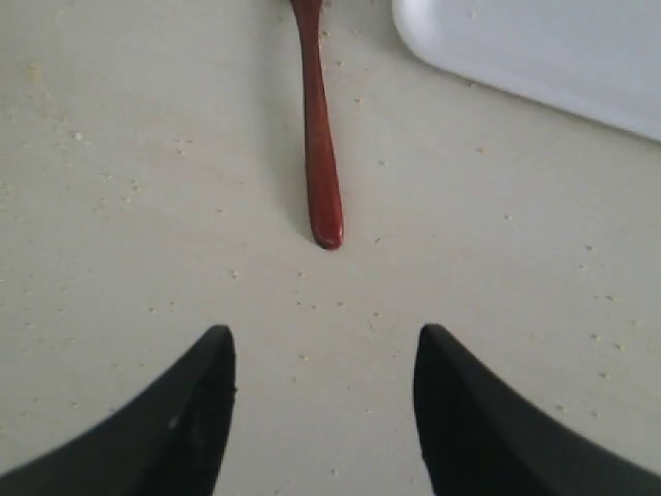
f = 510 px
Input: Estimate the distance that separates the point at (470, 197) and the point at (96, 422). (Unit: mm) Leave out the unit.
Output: 209
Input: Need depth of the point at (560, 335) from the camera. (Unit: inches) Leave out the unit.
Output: 8.5
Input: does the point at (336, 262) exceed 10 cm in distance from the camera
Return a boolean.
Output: true
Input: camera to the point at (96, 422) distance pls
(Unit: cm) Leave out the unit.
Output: 25.2
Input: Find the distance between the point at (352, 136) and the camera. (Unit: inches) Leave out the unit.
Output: 9.4
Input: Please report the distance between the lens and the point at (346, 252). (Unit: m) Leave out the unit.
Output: 0.235
